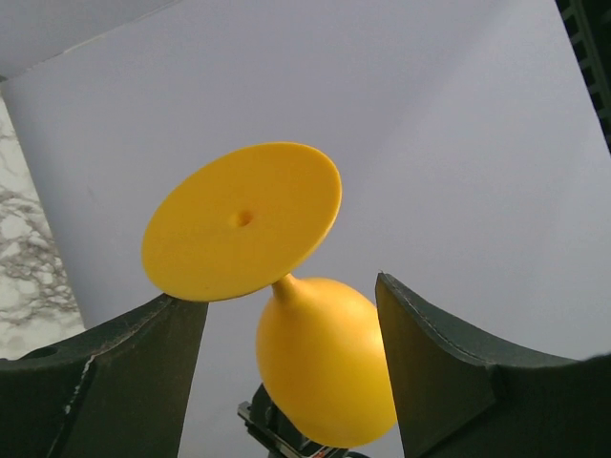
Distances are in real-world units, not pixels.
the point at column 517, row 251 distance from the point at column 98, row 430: 0.66 meters
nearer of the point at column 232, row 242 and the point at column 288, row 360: the point at column 232, row 242
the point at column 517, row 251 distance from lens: 0.61 meters
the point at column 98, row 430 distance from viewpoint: 0.07 meters
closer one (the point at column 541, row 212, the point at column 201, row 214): the point at column 201, row 214
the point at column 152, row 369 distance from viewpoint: 0.10 meters
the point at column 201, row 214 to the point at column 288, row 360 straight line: 0.09 meters
